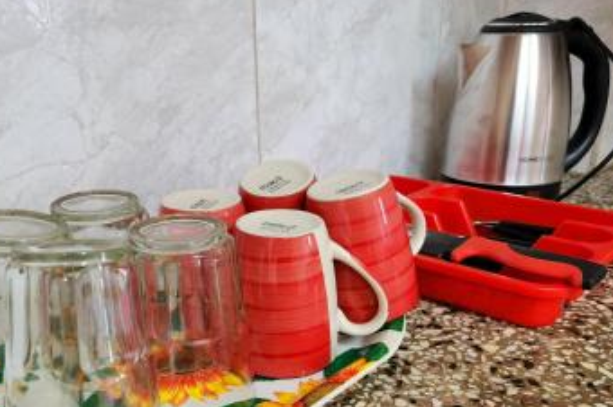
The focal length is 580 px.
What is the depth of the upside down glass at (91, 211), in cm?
50.6
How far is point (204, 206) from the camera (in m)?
0.54
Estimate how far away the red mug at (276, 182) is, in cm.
57.6
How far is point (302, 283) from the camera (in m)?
0.48
